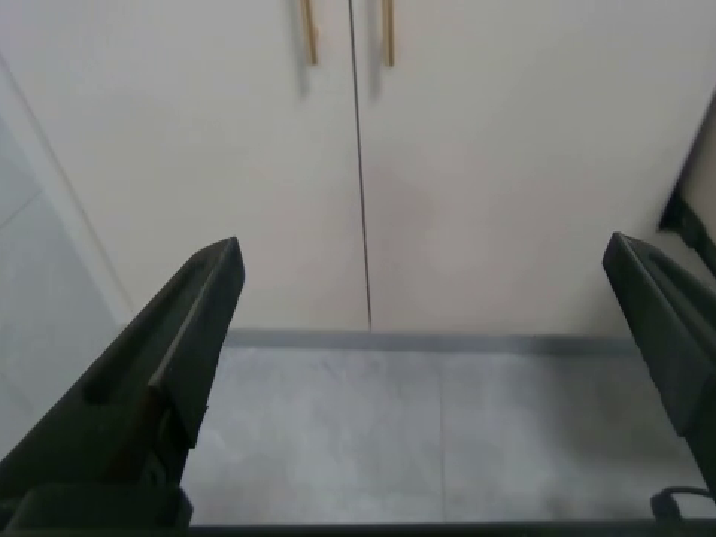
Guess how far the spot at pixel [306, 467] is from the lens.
around 74.1 cm
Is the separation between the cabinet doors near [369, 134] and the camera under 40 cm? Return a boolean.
false
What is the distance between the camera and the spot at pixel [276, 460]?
around 75.3 cm
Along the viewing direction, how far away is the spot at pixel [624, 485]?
around 68.1 cm
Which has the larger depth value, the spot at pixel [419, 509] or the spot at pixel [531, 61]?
the spot at pixel [419, 509]
